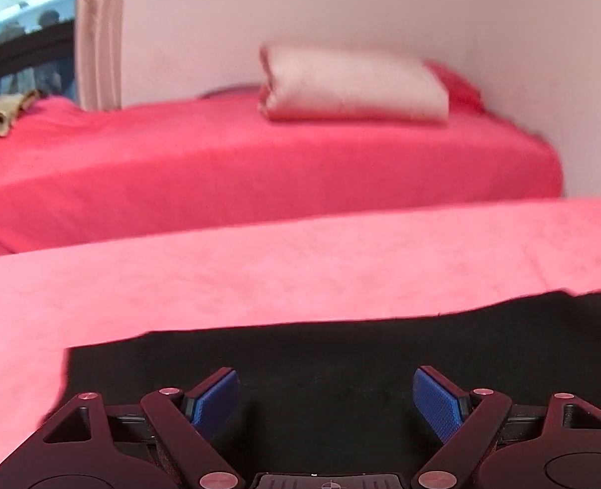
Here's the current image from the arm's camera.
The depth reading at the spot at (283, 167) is 79.8 cm.
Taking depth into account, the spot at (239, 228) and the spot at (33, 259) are 24.0 cm apart.
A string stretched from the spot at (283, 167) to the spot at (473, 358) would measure 63.1 cm.
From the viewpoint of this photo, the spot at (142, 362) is 22.6 cm away.
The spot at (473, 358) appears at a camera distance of 24.2 cm.
